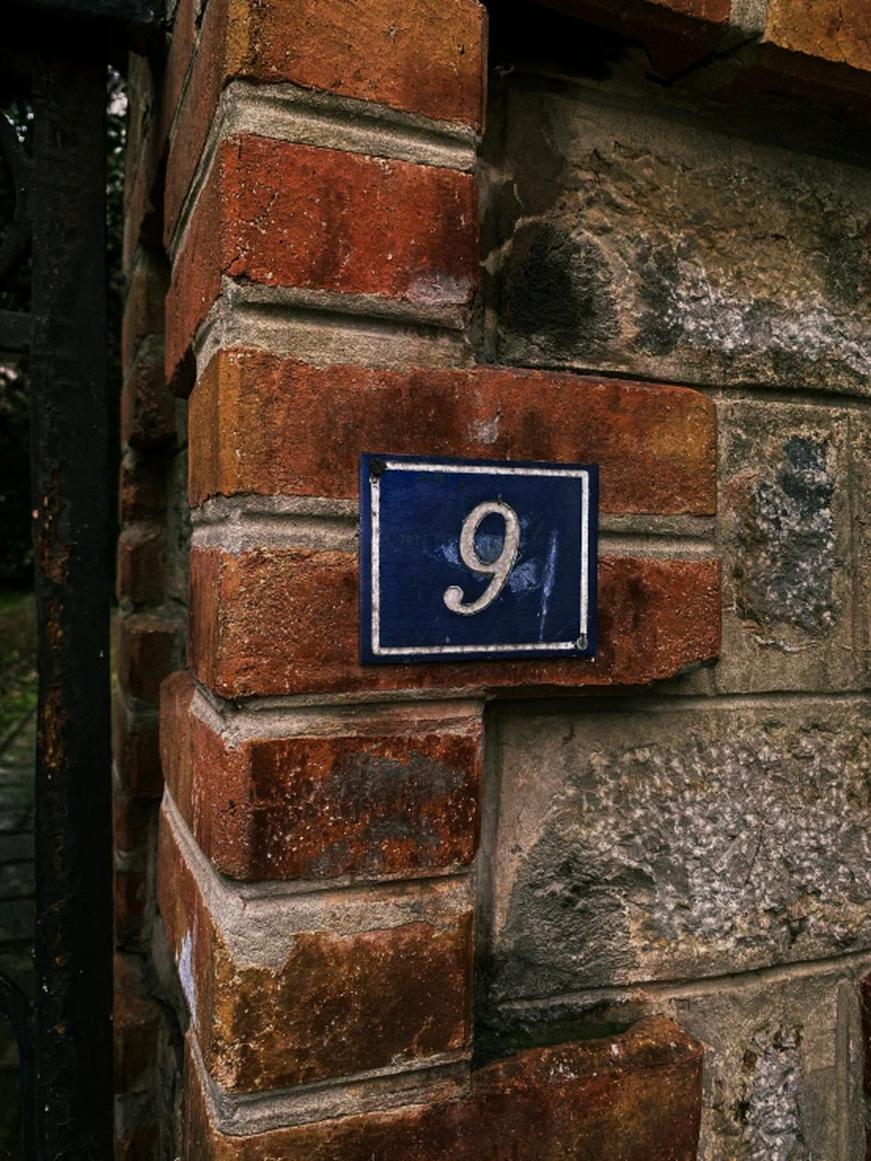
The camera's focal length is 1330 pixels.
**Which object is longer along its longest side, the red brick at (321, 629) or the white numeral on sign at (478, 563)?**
The red brick.

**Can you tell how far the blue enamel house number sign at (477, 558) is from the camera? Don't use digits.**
Twenty-four inches.

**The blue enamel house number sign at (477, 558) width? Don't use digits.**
Four inches.

